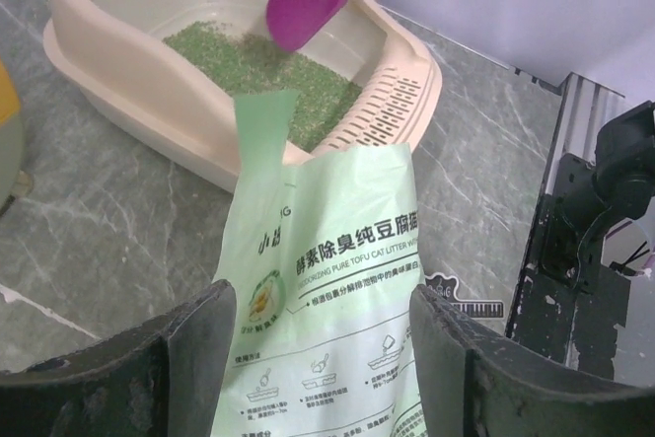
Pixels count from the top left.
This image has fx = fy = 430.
- Robot, how far are your fingertips from the green printed litter bag located at column 318, row 413, in centimeters?
- About 13.9 centimeters
- The scoop located at column 298, row 20 vs. the beige plastic litter box located at column 147, row 89 — which is nearer the gripper?
- The beige plastic litter box
